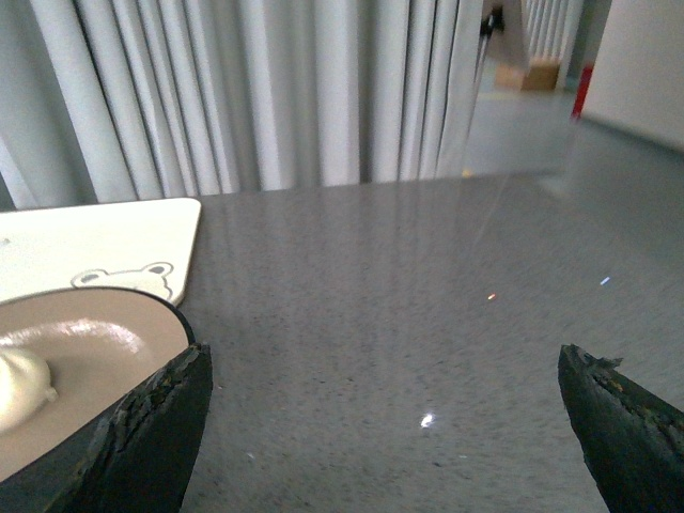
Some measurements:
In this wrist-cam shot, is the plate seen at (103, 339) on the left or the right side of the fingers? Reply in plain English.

Compared with the jaws, the plate seen at (103, 339) is off to the left.

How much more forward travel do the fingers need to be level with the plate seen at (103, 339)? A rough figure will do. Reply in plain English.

The forward distance from the fingertips along the gripper's pointing direction to the plate seen at (103, 339) is 17 cm.

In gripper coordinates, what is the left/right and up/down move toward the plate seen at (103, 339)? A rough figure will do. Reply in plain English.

Aligning the claw with the plate seen at (103, 339) in the gripper's frame takes 19 cm left and 14 cm down.

